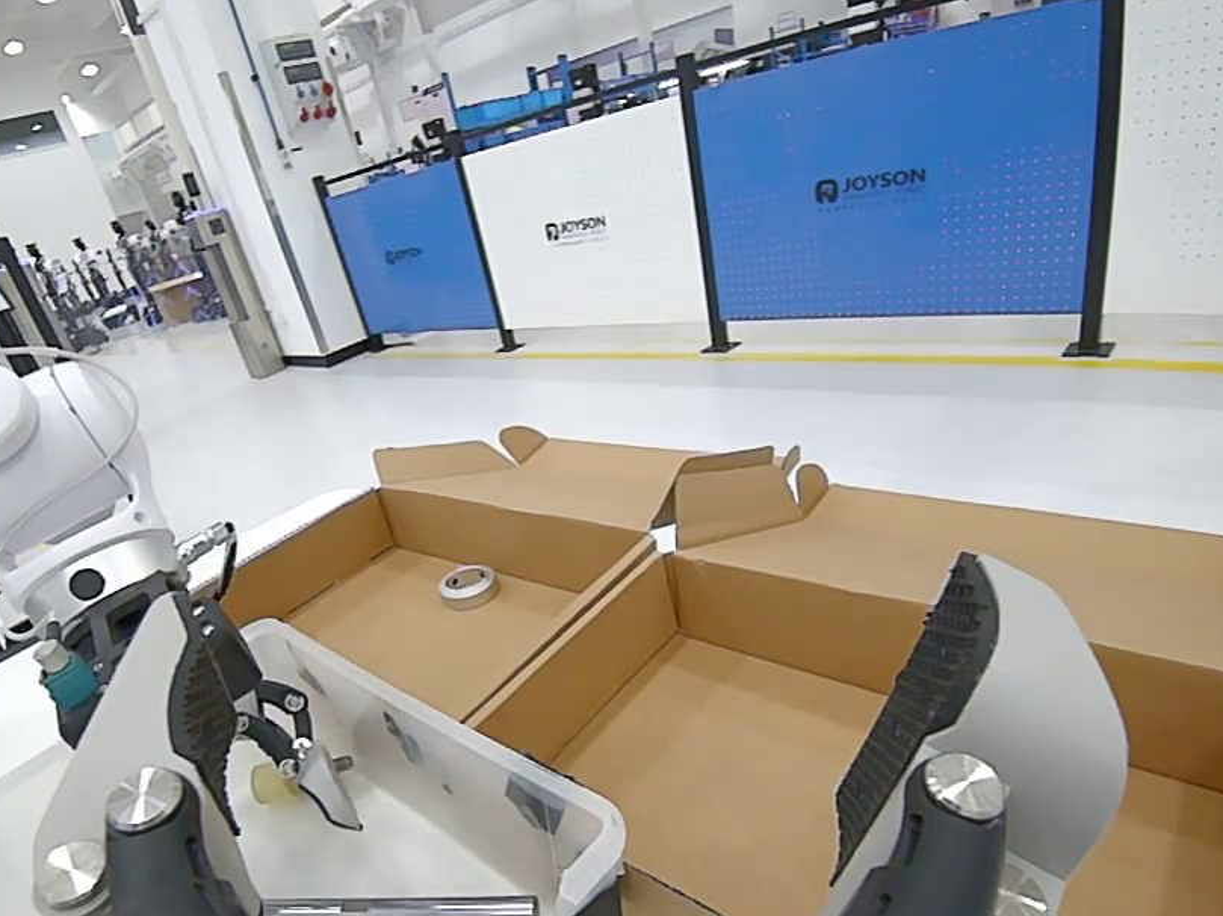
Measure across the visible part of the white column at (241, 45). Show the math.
Actual span ≈ 85.4 cm
Edge pixels: (158, 70), (317, 23)
Span in the image = √((317 - 158)² + (70 - 23)²) = 166 px
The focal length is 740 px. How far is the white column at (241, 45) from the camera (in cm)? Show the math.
Depth = focal length · actual span / span in the image = 740 · 85.4 / 166 = 380.7 cm
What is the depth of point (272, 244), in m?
4.08
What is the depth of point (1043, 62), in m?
2.09
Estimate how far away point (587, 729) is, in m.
0.45
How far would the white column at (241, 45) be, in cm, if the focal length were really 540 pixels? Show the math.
Depth = focal length · actual span / span in the image = 540 · 85.4 / 166 = 277.8 cm
